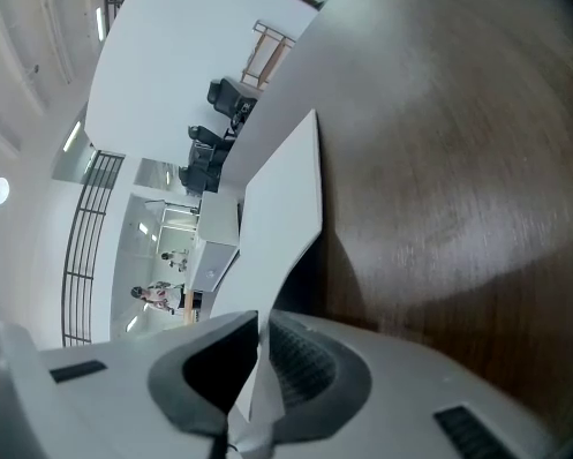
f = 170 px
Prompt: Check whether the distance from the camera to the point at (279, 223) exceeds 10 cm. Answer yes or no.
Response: Yes

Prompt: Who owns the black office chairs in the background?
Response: I can't tell from the photo who owns them.

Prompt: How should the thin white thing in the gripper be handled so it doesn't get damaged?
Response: Grip it gently by the edge and move it slowly so it doesn't crease or bend further.

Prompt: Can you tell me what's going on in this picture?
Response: A tilted close-up shows a gripper holding the edge of a thin white sheet or board over a dark wooden surface, with office chairs, a railing and people in a bright room behind.

